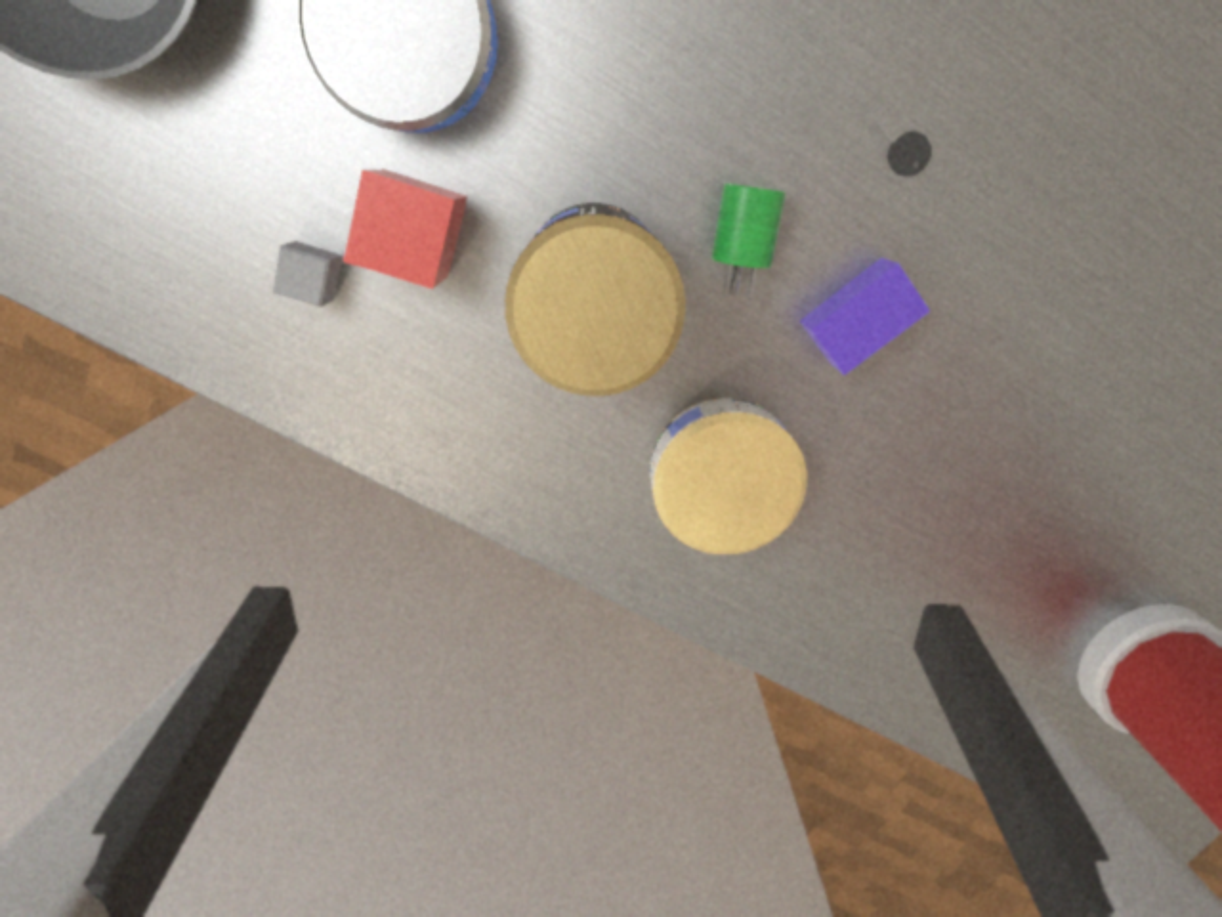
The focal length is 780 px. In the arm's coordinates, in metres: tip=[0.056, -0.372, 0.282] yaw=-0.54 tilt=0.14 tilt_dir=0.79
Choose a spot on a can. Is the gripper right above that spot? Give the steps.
Can: pixel (594, 300)
Where the gripper would land: (595, 310)
Gap right in the image ≈ 0.000 m
Gap up in the image ≈ 0.004 m
Image right, in the arm's axes = (cos(yaw), sin(yaw)) = (cos(-0.54), sin(-0.54)) = (0.858, -0.514)
Image up, in the arm's axes = (-sin(yaw), cos(yaw)) = (0.514, 0.858)
Move = gap right × image right + gap up × image up = 0.000 × (0.858, -0.514) + 0.004 × (0.514, 0.858) = (0.002, 0.003) m
New position = tip + move = (0.056, -0.372) + (0.002, 0.003) = (0.058, -0.369) m
Distance to move = √(0.002² + 0.003²) = 0.004 m
Lined up (within 0.02 m)? 0.004 < 0.02, so yes
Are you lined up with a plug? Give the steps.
Plug: pixel (747, 232)
Where the gripper would land: (595, 310)
Gap right in the image ≈ 0.076 m
Gap up in the image ≈ 0.026 m
Image right, in the arm's axes = (cos(yaw), sin(yaw)) = (cos(-0.54), sin(-0.54)) = (0.858, -0.514)
Image up, in the arm's axes = (-sin(yaw), cos(yaw)) = (0.514, 0.858)
Move = gap right × image right + gap up × image up = 0.076 × (0.858, -0.514) + 0.026 × (0.514, 0.858) = (0.079, -0.017) m
New position = tip + move = (0.056, -0.372) + (0.079, -0.017) = (0.135, -0.389) m
Distance to move = √(0.079² + (-0.017)²) = 0.081 m
Lined up (within 0.02 m)? 0.081 ≥ 0.02, so no
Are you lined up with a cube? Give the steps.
Cube: pixel (306, 274)
Where the gripper would land: (595, 310)
Gap right in the image ≈ -0.144 m
Gap up in the image ≈ 0.000 m
Image right, in the arm's axes = (cos(yaw), sin(yaw)) = (cos(-0.54), sin(-0.54)) = (0.858, -0.514)
Image up, in the arm's axes = (-sin(yaw), cos(yaw)) = (0.514, 0.858)
Move = gap right × image right + gap up × image up = -0.144 × (0.858, -0.514) + 0.000 × (0.514, 0.858) = (-0.124, 0.074) m
New position = tip + move = (0.056, -0.372) + (-0.124, 0.074) = (-0.068, -0.298) m
Distance to move = √((-0.124)² + 0.074²) = 0.144 m
Lined up (within 0.02 m)? 0.144 ≥ 0.02, so no
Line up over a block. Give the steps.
Block: pixel (403, 228)
Where the gripper would land: (595, 310)
Gap right in the image ≈ -0.089 m
Gap up in the image ≈ 0.025 m
Image right, in the arm's axes = (cos(yaw), sin(yaw)) = (cos(-0.54), sin(-0.54)) = (0.858, -0.514)
Image up, in the arm's axes = (-sin(yaw), cos(yaw)) = (0.514, 0.858)
Move = gap right × image right + gap up × image up = -0.089 × (0.858, -0.514) + 0.025 × (0.514, 0.858) = (-0.064, 0.067) m
New position = tip + move = (0.056, -0.372) + (-0.064, 0.067) = (-0.008, -0.305) m
Distance to move = √((-0.064)² + 0.067²) = 0.093 m
Already lined up (within 0.02 m)? 0.093 ≥ 0.02, so no
